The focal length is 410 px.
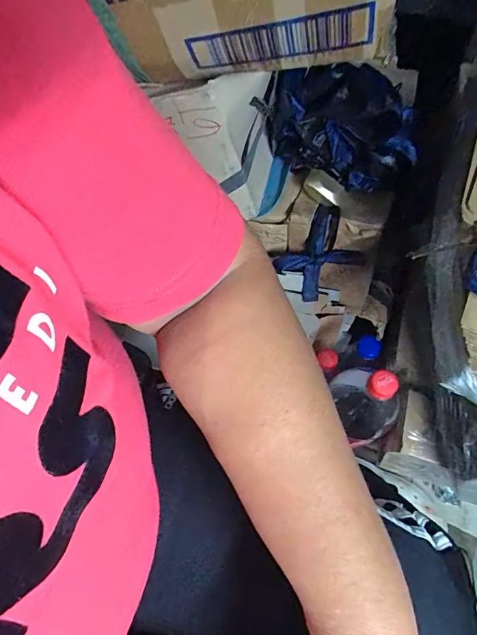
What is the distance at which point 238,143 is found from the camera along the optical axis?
424 mm

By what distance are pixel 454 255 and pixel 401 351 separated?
0.807 feet

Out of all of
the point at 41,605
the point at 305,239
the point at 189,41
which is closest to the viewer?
the point at 41,605

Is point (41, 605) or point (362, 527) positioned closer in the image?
point (41, 605)

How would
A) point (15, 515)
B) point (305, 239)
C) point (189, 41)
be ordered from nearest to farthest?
point (15, 515)
point (189, 41)
point (305, 239)

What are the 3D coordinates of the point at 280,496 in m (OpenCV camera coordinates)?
(0.020, 0.085, 0.195)

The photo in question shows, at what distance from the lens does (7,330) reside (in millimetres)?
129

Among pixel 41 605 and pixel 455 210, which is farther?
pixel 455 210

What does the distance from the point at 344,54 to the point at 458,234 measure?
191 mm

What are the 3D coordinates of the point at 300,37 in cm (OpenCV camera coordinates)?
(5.3, -23.9, 35.1)

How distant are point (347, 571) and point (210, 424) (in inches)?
3.62

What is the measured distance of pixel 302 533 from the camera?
19.1cm

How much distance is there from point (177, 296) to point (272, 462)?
3.66 inches

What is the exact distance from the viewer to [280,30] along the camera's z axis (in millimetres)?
347

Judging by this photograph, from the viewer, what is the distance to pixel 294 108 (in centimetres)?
44.5

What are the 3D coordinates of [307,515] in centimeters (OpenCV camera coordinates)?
(3.1, 9.0, 18.8)

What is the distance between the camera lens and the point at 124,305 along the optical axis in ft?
0.68

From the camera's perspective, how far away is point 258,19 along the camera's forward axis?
1.110 feet

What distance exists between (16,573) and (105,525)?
0.163 feet

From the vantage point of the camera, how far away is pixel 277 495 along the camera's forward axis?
196 millimetres

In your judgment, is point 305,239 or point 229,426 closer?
point 229,426

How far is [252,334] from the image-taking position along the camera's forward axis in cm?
20.8

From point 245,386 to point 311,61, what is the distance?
0.33 m
